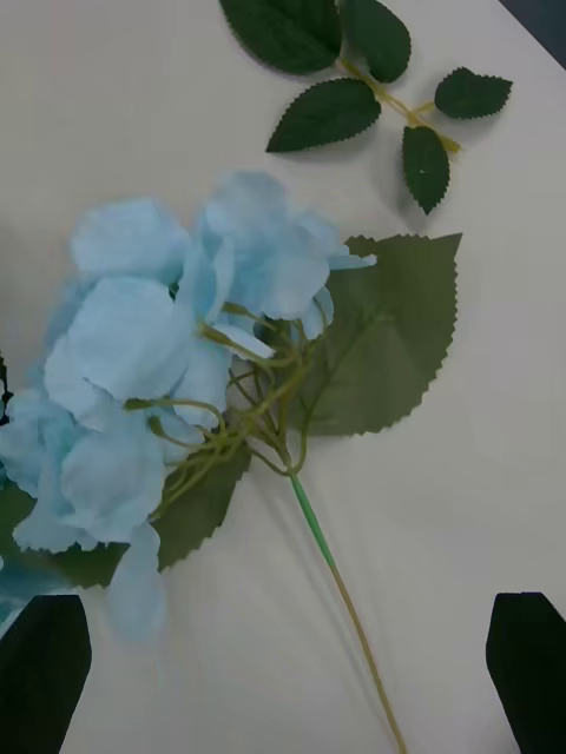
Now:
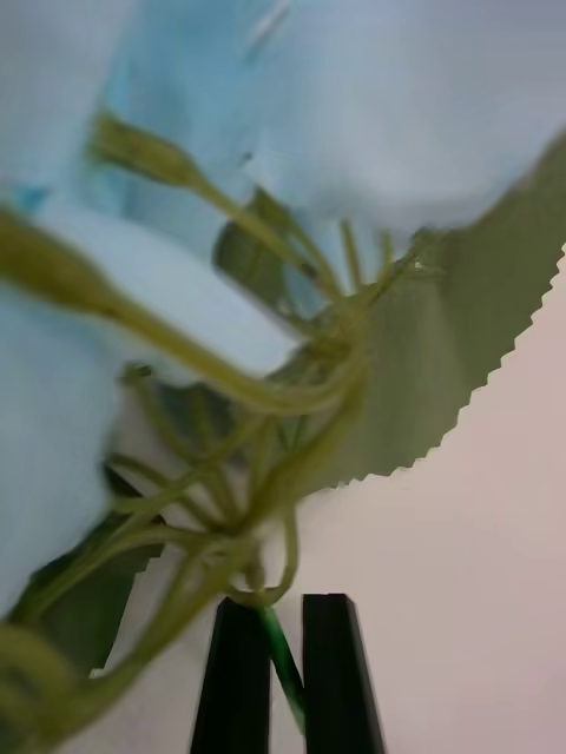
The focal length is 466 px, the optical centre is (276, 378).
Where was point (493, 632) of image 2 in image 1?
[455, 542]
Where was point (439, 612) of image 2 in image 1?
[411, 520]
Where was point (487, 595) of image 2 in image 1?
[448, 516]
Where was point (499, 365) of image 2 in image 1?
[441, 367]
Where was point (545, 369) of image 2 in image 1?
[480, 370]
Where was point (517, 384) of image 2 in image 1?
[458, 379]
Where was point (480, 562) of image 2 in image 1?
[440, 492]
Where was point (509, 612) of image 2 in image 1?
[468, 531]
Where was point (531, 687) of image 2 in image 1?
[491, 591]
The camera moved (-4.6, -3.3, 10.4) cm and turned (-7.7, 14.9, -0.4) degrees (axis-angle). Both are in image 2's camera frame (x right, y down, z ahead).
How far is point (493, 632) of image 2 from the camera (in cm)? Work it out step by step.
Match in image 1: (455, 542)
Lens distortion: small
Corrected for the turn = (455, 542) rotated by (7.7, -14.9, 0.4) degrees = (321, 467)
Shift in x = 321 − 493 = -172 px
Pixels from centre = 321 − 276 = 45 px
Depth = (focal length × move right − pixels from centre × move ahead) / shift = (466 × (-4.6) − 45 × 10.4) / (-172) = (-2143.6 − 468) / (-172) = -2611.6 / (-172) = 15.2 cm
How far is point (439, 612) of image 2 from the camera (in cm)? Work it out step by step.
Match in image 1: (411, 520)
Lens distortion: small
Corrected for the turn = (411, 520) rotated by (7.7, -14.9, 0.4) degrees = (283, 450)
Shift in y = 450 − 612 = -162 px
Pixels from centre = 450 − 378 = 72 px
Depth = (focal length × move down − pixels from centre × move ahead) / shift = (466 × (-3.3) − 72 × 10.4) / (-162) = (-1537.8 − 748.8) / (-162) = -2286.6 / (-162) = 14.1 cm
